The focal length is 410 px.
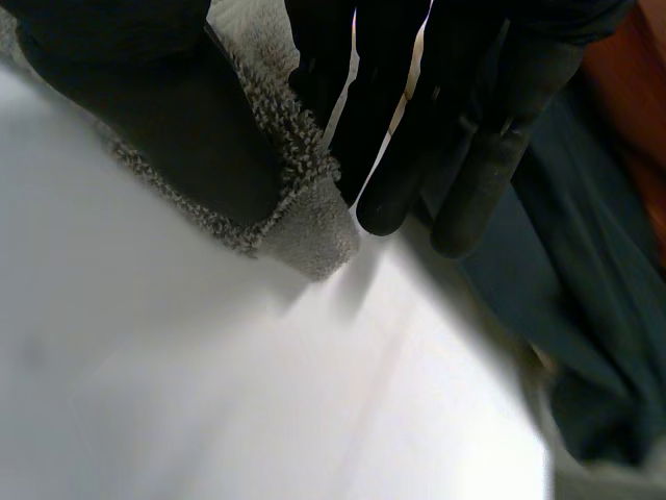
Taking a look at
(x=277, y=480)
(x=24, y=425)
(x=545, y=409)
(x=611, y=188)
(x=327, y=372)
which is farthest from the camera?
(x=545, y=409)

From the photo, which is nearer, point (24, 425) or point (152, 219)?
point (24, 425)

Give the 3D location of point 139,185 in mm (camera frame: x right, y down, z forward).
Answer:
(-55, -17, 118)

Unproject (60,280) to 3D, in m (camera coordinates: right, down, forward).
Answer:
(-0.064, 0.008, 0.097)

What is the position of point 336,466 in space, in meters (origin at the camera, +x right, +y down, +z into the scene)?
(0.002, 0.071, 0.131)

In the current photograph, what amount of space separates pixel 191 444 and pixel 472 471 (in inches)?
5.09

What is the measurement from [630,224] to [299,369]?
148mm

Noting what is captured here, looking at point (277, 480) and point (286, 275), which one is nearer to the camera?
point (277, 480)

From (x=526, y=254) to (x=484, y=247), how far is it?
0.018m

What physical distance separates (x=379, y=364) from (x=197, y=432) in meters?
0.076

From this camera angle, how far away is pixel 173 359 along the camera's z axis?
4.28 inches

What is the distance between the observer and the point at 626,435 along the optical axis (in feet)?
0.627

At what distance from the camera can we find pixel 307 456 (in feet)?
0.412

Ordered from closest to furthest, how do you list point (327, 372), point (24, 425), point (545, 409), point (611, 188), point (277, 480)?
point (24, 425) < point (277, 480) < point (327, 372) < point (611, 188) < point (545, 409)

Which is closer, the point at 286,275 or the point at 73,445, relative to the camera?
the point at 73,445

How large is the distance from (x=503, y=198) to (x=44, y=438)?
16.4cm

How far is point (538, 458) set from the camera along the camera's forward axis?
0.703 feet

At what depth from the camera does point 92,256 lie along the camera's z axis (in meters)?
0.104

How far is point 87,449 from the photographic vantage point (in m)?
0.090

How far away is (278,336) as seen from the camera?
13.3 cm

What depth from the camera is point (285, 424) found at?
0.124 meters

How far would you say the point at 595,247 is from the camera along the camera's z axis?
16.6cm

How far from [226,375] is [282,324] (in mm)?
26
